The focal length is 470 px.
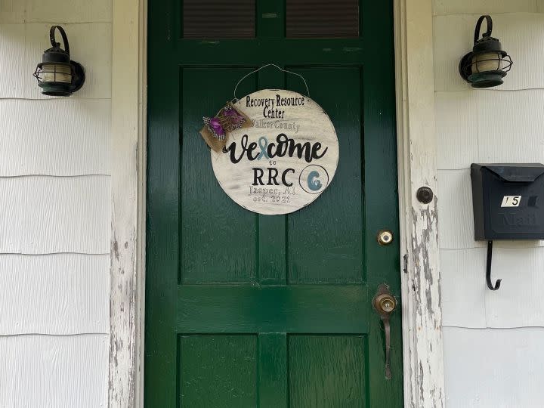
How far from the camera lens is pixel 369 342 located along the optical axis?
168 cm

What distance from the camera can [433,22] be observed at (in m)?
1.68

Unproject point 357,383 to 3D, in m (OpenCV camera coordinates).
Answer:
(0.31, 0.64, 1.69)

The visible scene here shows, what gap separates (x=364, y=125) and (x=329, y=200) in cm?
31

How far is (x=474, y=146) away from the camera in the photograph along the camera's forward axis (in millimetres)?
1663

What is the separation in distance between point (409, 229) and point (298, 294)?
17.9 inches

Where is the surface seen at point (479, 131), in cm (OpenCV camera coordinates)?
(73, -25, 167)

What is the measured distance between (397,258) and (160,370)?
3.11ft

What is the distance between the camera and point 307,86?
5.72 feet

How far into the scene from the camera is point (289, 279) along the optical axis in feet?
5.56

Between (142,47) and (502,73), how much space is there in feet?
4.11

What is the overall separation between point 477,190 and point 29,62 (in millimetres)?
1658

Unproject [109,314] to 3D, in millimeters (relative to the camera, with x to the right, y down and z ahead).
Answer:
(-562, 383, 1607)

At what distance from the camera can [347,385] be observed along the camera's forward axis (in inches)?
66.3

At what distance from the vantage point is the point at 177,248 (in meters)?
1.70

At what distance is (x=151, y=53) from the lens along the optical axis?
174 centimetres

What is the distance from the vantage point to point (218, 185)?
1.72m

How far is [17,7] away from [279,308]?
1.46m
